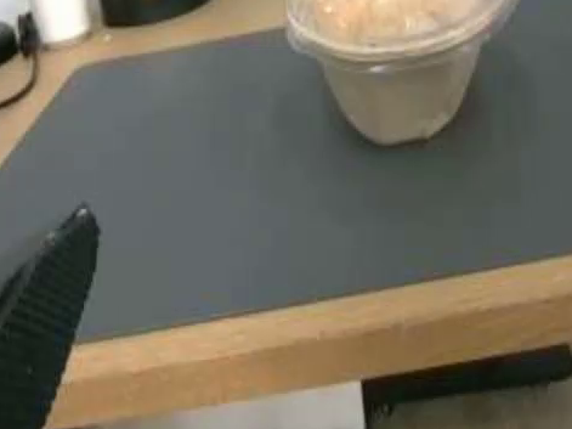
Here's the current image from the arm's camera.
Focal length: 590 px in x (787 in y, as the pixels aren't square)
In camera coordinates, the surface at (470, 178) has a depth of thirty-two centimetres.
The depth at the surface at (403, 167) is thirty-five centimetres.
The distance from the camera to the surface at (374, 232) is thirty centimetres.
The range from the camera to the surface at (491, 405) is one hundred thirty-five centimetres.
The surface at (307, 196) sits thirty-four centimetres from the camera.
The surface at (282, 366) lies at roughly twenty-five centimetres from the camera.
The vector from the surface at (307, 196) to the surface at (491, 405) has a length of one hundred sixteen centimetres.
